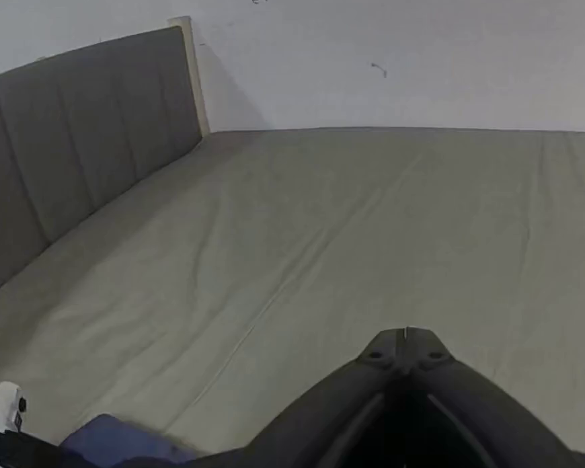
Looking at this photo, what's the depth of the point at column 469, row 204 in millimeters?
Roughly 579 millimeters.
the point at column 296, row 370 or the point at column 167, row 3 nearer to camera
The point at column 296, row 370.
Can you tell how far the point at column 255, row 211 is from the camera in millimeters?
Roughly 694 millimeters.
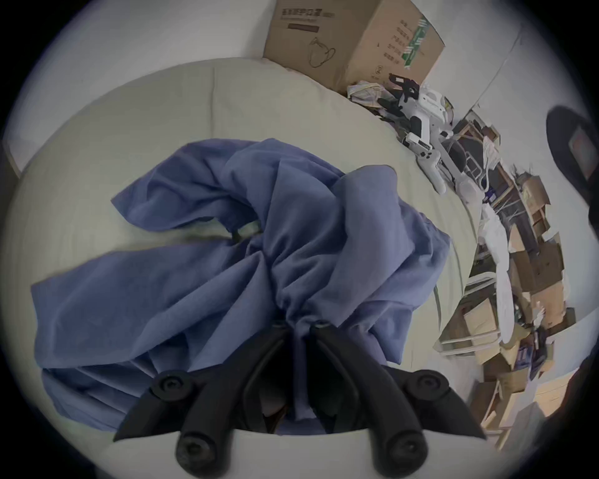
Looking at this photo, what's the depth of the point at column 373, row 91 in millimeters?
Roughly 399 millimeters.
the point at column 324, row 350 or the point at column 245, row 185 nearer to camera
The point at column 324, row 350.
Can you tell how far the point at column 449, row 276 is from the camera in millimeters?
Roughly 201 millimeters.
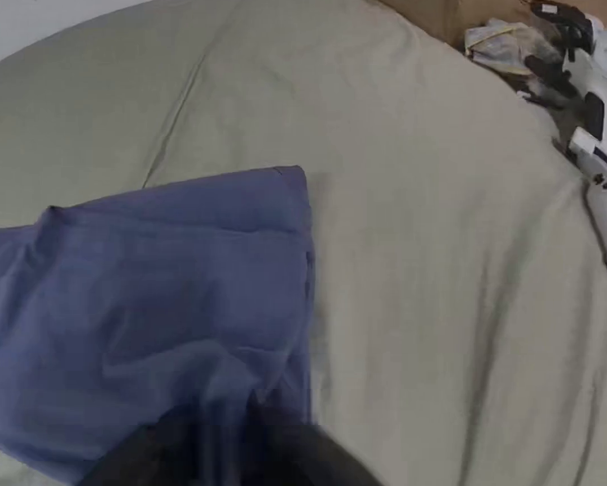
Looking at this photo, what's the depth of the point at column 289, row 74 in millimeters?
Roughly 330 millimeters.
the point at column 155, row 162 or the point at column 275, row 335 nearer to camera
The point at column 275, row 335.
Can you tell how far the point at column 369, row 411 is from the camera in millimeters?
Roughly 141 millimeters.
